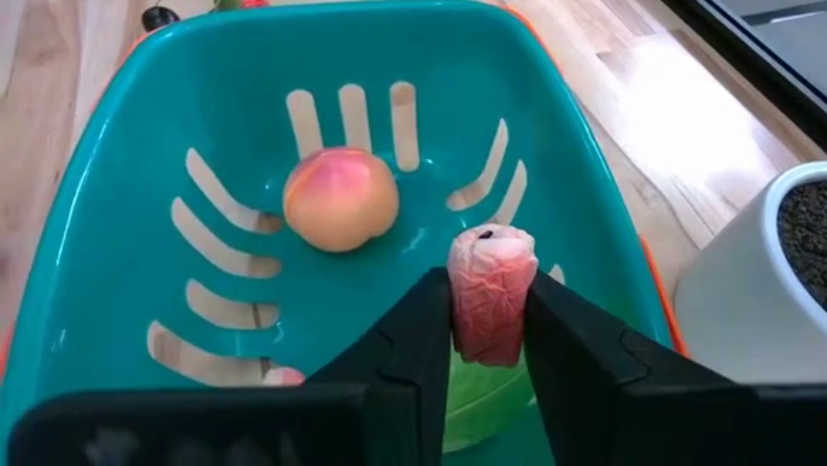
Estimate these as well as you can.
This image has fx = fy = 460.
For the part of the white pot at x=809, y=259 to be deleted by the crop, which half of the frame should be trimmed off, right or left?
Right
To blur out the part of the white pot at x=809, y=259 for privacy, which half of the image can stay sharp, left or right?
Left
